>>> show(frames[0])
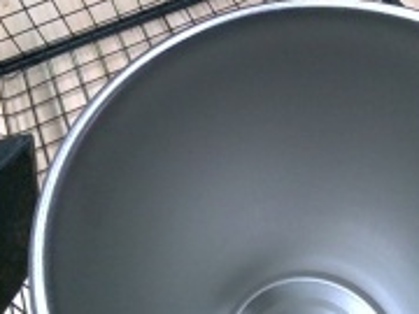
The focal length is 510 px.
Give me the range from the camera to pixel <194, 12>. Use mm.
267 mm
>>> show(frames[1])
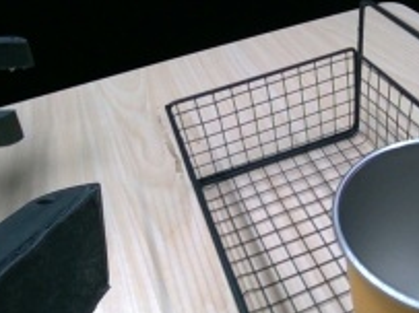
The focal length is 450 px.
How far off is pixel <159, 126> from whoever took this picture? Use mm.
433 mm
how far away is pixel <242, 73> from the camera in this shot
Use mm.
483 mm
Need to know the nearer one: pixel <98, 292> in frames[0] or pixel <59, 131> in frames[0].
pixel <98, 292> in frames[0]
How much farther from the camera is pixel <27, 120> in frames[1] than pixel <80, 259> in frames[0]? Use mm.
419 mm
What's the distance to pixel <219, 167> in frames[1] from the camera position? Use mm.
370 mm
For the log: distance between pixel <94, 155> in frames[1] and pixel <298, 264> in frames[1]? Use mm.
218 mm
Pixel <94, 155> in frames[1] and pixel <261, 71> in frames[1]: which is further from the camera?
pixel <261, 71> in frames[1]
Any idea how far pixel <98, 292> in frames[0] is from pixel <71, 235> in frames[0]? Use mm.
9 mm
